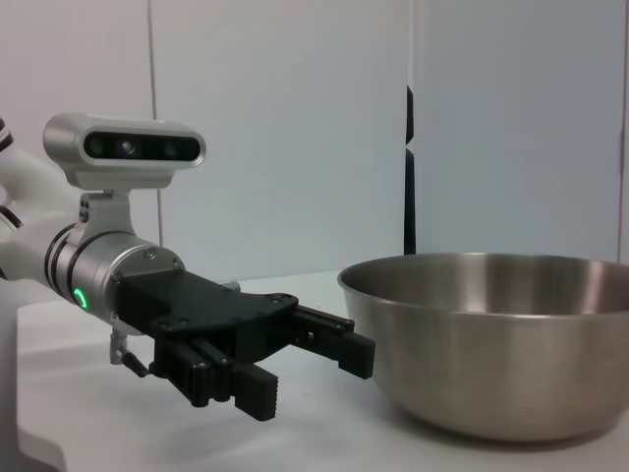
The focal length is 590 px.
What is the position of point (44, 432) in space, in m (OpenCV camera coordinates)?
(-0.201, 0.142, 0.437)

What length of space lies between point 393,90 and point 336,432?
27.92 inches

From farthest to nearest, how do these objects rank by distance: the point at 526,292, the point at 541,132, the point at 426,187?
the point at 426,187 > the point at 541,132 > the point at 526,292

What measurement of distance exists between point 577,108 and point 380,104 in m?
0.352

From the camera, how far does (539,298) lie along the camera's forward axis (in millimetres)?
512

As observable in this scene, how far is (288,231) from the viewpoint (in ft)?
3.179

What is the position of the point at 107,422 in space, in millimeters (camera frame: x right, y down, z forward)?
(-160, 139, 451)

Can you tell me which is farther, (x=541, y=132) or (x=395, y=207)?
(x=395, y=207)

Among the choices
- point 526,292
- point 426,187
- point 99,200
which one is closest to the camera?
point 99,200

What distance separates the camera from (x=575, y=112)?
73.3 cm

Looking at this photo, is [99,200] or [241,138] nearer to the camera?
[99,200]

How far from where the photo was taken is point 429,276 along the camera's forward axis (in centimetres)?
54.3

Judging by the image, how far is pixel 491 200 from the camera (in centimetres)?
88.5

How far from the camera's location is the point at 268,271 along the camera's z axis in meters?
0.965

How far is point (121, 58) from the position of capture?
0.825m

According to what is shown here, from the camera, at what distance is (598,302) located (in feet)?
1.533

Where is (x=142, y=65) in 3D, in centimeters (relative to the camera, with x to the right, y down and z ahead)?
(-25.0, -24.0, 83.8)

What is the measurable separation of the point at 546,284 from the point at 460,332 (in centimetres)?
18.4

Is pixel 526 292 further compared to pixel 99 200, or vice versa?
pixel 526 292

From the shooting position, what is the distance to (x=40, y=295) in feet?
2.719

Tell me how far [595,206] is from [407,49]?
436 mm

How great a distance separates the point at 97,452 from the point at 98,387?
0.405 ft

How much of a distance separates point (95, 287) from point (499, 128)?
0.661 m
